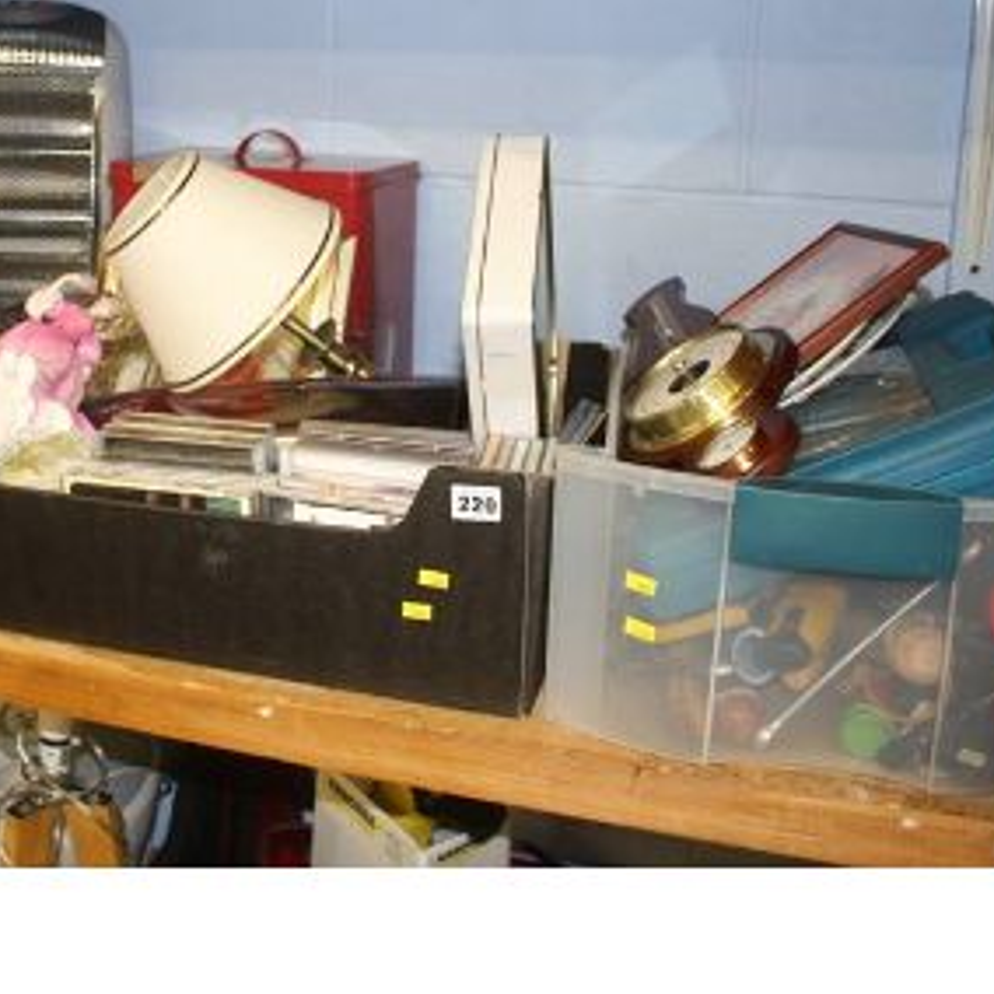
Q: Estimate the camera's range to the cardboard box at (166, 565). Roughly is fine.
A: Approximately 1.3 meters.
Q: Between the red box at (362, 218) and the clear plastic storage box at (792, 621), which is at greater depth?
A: The red box.
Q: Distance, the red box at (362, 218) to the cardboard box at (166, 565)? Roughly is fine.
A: Approximately 0.4 meters.
